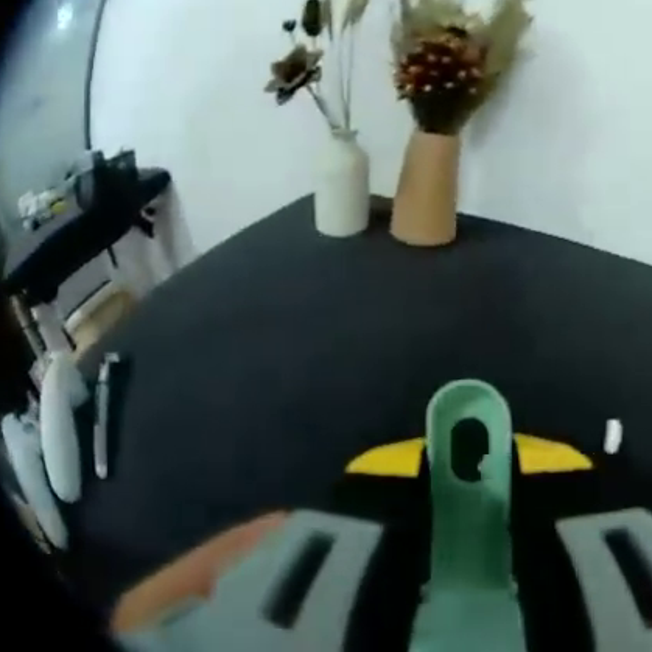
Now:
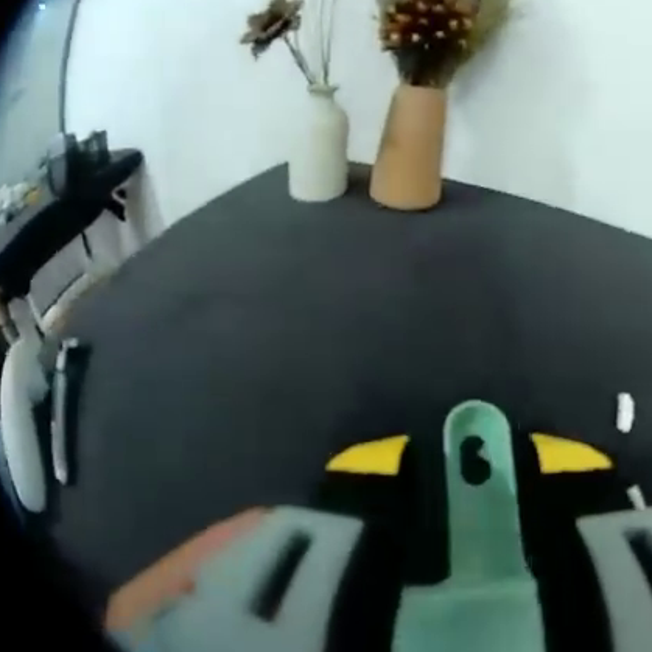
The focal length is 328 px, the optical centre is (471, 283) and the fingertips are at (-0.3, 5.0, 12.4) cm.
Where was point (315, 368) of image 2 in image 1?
[338, 387]
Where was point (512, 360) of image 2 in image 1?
[517, 382]
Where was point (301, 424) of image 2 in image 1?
[324, 433]
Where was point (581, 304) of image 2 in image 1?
[585, 333]
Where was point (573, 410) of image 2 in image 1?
[573, 426]
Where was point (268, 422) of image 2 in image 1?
[295, 432]
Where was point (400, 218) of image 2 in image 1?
[418, 254]
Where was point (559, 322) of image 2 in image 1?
[563, 350]
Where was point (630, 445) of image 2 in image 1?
[624, 460]
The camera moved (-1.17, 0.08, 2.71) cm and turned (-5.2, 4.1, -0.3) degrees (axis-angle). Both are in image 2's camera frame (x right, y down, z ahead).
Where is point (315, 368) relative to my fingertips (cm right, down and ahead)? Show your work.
In image 1: (338, 387)
Lens distortion: too large to triangulate
Depth ≈ 17.6 cm
Right of the camera ≈ -9.4 cm
Down from the camera ≈ 5.0 cm
Offset = (right, down, depth) - fingertips = (-9.4, 5.0, 17.6) - (-0.3, 5.0, 12.4) = (-9.1, 0.0, 5.2) cm
If I closed now, would that point be between the fingertips? no
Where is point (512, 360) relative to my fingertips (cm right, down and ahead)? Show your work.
In image 1: (517, 382)
Lens distortion: small
Corrected for the turn = (517, 382) rotated by (5.2, -4.1, 0.3) degrees = (492, 350)
Parallax in x = 492 - 512 = -20 px
Pixels from centre = 492 - 471 = 21 px
Depth = (focal length · move right - pixels from centre · move ahead) / parallax = (328 · (-1.17) - 21 · 2.71) / (-20) = (-383.76 - 56.91) / (-20) = -440.67 / (-20) = 22.0 cm
Right of the camera ≈ 2.9 cm
Down from the camera ≈ 5.3 cm
Offset = (right, down, depth) - fingertips = (2.9, 5.3, 22.0) - (-0.3, 5.0, 12.4) = (3.2, 0.3, 9.6) cm
If I closed now, would that point be between the fingertips? no
